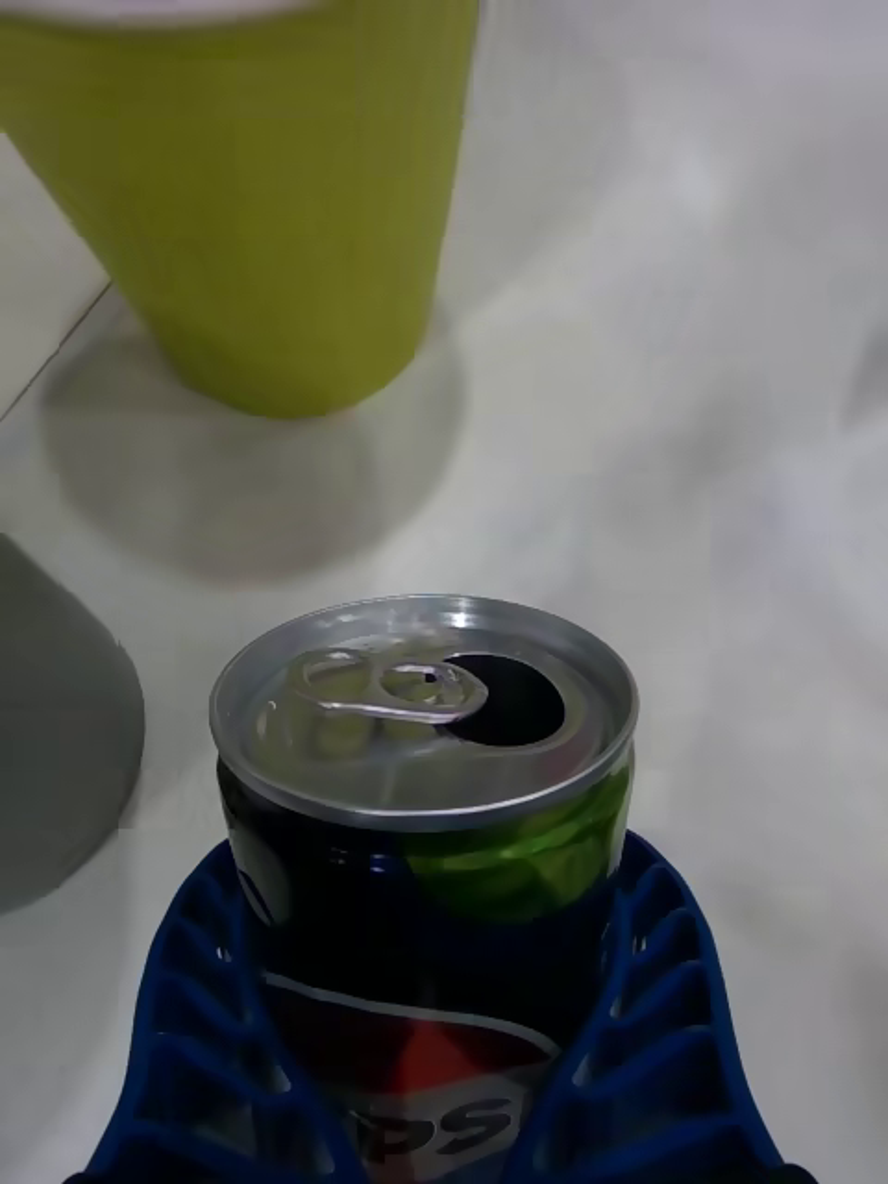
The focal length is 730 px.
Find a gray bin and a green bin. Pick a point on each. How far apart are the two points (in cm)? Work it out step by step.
Gray bin: pixel (56, 724), depth ≈ 24.7 cm
Green bin: pixel (261, 204), depth ≈ 23.6 cm
Offset across the image ≈ 18.7 cm
Depth offset = 24.7 - 23.6 = 1.1 cm
Distance = √(offset across the image² + depth offset²) = √(18.7² + 1.1²) = 18.7 cm
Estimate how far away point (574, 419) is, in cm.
39.9
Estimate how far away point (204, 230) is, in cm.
24.7
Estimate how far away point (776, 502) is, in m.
0.39
